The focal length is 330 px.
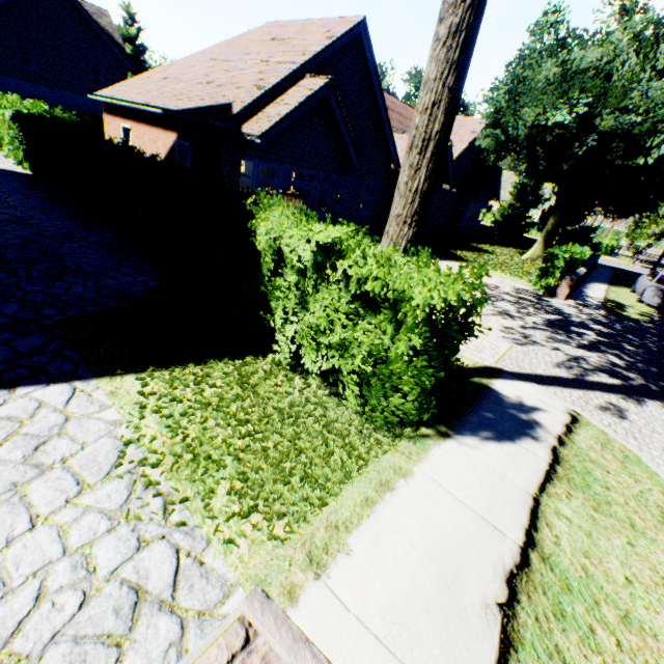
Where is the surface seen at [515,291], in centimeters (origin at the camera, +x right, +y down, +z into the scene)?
(756, -169, 1371)

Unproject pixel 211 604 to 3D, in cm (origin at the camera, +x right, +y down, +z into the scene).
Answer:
(-89, 201, 246)

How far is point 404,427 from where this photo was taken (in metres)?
4.39

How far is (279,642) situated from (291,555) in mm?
570

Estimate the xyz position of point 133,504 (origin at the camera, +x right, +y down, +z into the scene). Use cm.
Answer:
(-177, 154, 296)

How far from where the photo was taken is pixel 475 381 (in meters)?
6.09

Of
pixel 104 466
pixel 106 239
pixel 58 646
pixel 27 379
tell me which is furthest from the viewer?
pixel 106 239

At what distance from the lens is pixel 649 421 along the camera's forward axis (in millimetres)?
6262

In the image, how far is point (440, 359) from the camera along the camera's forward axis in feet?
12.6

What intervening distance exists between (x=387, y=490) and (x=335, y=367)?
1826 mm

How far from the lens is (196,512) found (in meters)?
3.03

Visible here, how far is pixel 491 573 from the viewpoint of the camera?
9.85 ft

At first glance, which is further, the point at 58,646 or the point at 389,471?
the point at 389,471

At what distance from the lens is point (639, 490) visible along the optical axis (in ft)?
14.5

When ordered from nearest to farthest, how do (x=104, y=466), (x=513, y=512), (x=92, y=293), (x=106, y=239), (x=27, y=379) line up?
(x=104, y=466), (x=513, y=512), (x=27, y=379), (x=92, y=293), (x=106, y=239)

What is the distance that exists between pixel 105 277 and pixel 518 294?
45.2ft

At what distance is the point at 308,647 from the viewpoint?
7.50 feet

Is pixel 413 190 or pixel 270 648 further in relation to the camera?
pixel 413 190

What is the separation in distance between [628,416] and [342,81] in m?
14.3

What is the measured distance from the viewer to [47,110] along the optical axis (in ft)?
74.8

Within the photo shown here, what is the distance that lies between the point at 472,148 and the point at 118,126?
72.7 ft

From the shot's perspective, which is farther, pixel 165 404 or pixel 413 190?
pixel 413 190

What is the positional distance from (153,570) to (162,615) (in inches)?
13.1
